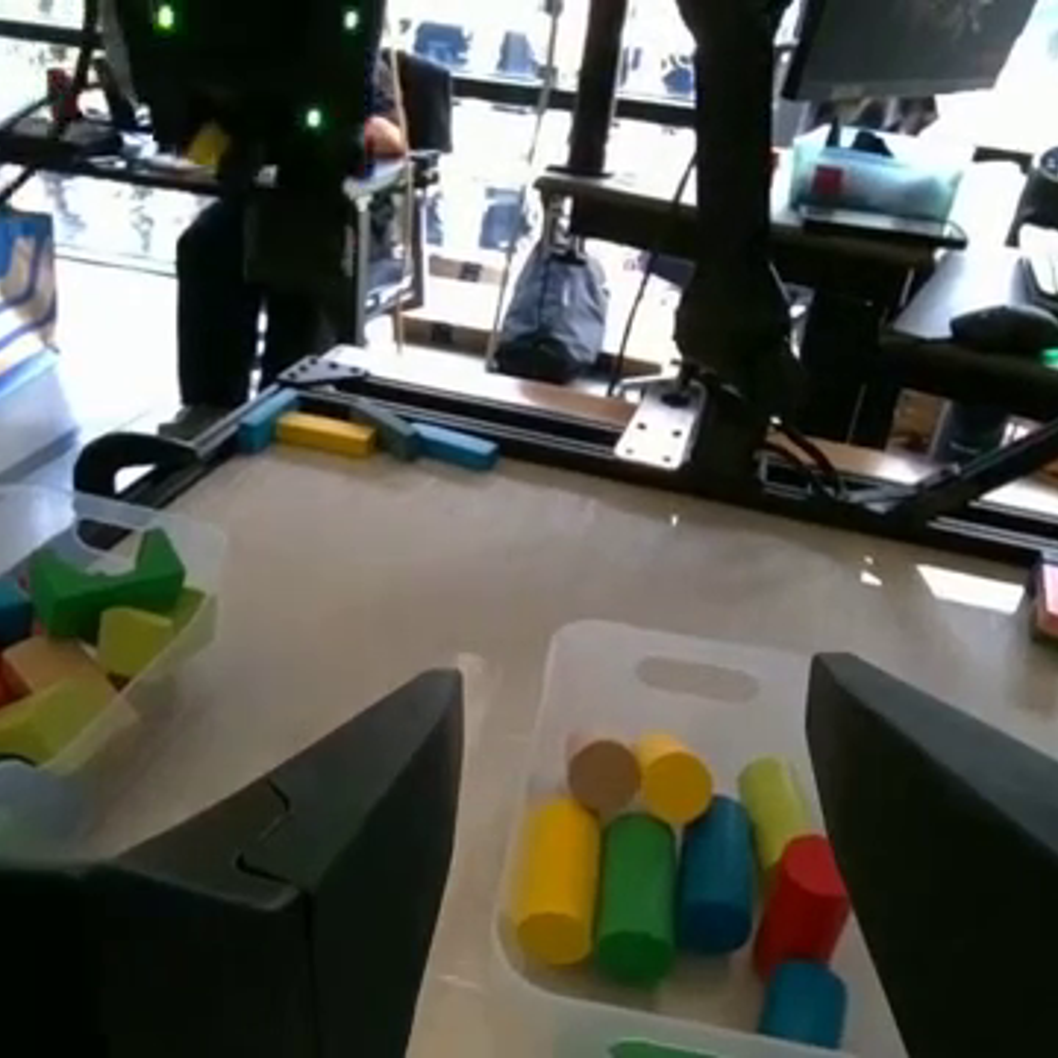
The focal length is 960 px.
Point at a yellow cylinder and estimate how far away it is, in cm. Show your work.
Pixel: (553, 912)
Edge pixels: (549, 962), (565, 798)
Span in pixels = sqrt((565 - 549)^2 + (962 - 798)^2) = 165 px
Physical span ≈ 6.5 cm
Distance = focal length * physical span / span in pixels = 960 * 6.5 / 165 = 37.8 cm
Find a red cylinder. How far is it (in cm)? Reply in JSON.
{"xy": [809, 906], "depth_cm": 33.8}
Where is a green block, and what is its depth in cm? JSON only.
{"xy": [72, 592], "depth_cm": 41.4}
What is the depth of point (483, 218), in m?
3.46
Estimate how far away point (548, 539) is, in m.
0.66
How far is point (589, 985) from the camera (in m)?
0.36
